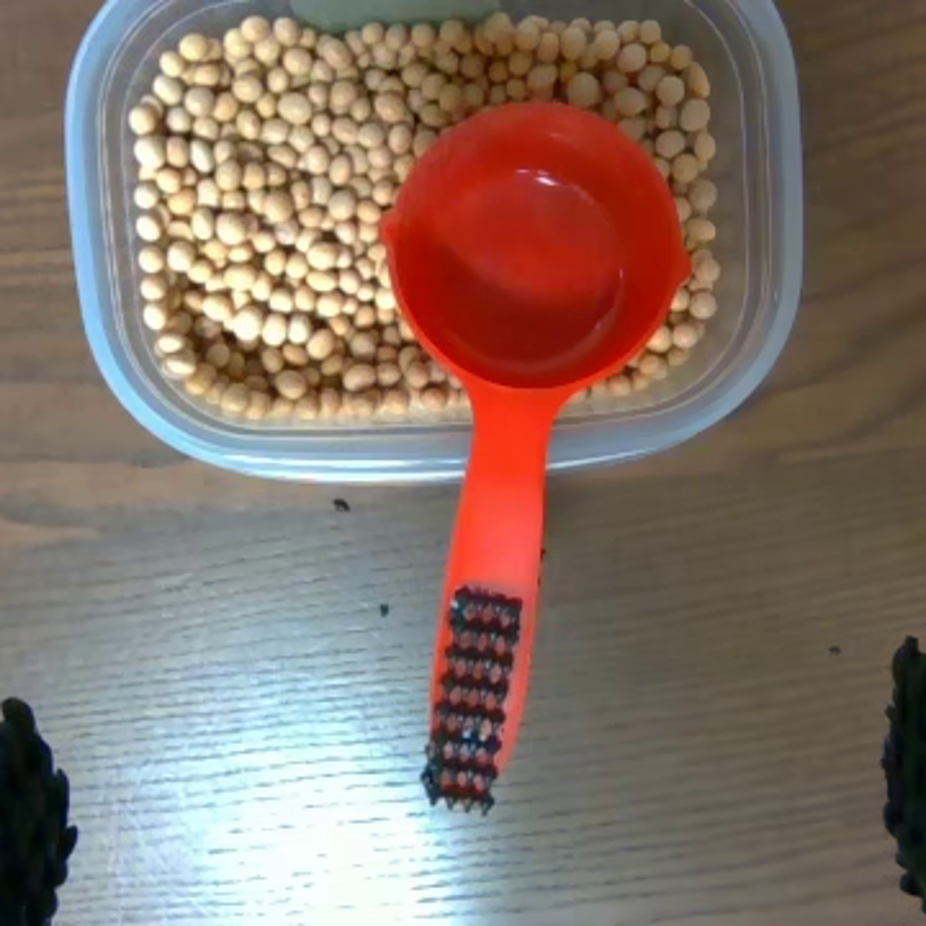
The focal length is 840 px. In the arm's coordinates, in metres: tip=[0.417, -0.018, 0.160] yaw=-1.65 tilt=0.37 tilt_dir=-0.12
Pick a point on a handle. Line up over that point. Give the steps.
Handle: pixel (492, 567)
Spot straight below the gripper: (435, 592)
Error right in the picture: about 0.013 m
Error up in the picture: about 0.006 m
Picture right, in the arm's axes = (cos(yaw), sin(yaw)) = (cos(-1.65), sin(-1.65)) = (-0.079, -0.997)
Picture up, in the arm's axes = (-sin(yaw), cos(yaw)) = (0.997, -0.079)
Move = error right * picture right + error up * picture up = 0.013 * (-0.079, -0.997) + 0.006 * (0.997, -0.079) = (0.005, -0.013) m
Target = tip + move = (0.417, -0.018) + (0.005, -0.013) = (0.422, -0.031) m
Length of the move = sqrt(0.005^2 + (-0.013)^2) = 0.014 m
Lined up before moving (within 0.02 m)? 0.014 < 0.02, so yes
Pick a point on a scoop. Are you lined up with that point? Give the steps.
Scoop: pixel (538, 266)
Spot straight below the gripper: (435, 592)
Error right in the picture: about 0.023 m
Error up in the picture: about 0.074 m
Picture right, in the arm's axes = (cos(yaw), sin(yaw)) = (cos(-1.65), sin(-1.65)) = (-0.079, -0.997)
Picture up, in the arm's axes = (-sin(yaw), cos(yaw)) = (0.997, -0.079)
Move = error right * picture right + error up * picture up = 0.023 * (-0.079, -0.997) + 0.074 * (0.997, -0.079) = (0.072, -0.029) m
Target = tip + move = (0.417, -0.018) + (0.072, -0.029) = (0.489, -0.047) m
Length of the move = sqrt(0.072^2 + (-0.029)^2) = 0.078 m
Lined up (within 0.02 m)? 0.078 >= 0.02, so no
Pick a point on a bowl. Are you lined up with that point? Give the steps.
Bowl: pixel (613, 428)
Spot straight below the gripper: (435, 592)
Error right in the picture: about 0.042 m
Error up in the picture: about 0.037 m
Picture right, in the arm's axes = (cos(yaw), sin(yaw)) = (cos(-1.65), sin(-1.65)) = (-0.079, -0.997)
Picture up, in the arm's axes = (-sin(yaw), cos(yaw)) = (0.997, -0.079)
Move = error right * picture right + error up * picture up = 0.042 * (-0.079, -0.997) + 0.037 * (0.997, -0.079) = (0.034, -0.045) m
Target = tip + move = (0.417, -0.018) + (0.034, -0.045) = (0.451, -0.063) m
Length of the move = sqrt(0.034^2 + (-0.045)^2) = 0.056 m
Lined up (within 0.02 m)? 0.056 >= 0.02, so no
